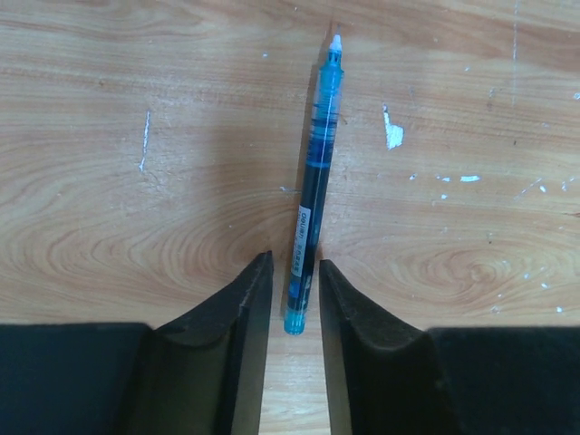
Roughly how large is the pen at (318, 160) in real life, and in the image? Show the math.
True size ≈ 12.3 cm
Edges: (294, 333), (337, 31)
Size in the image = √((337 − 294)² + (333 − 31)²) = 305 px
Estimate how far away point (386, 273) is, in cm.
16.3
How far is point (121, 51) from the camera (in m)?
0.116
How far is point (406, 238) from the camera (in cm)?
15.8
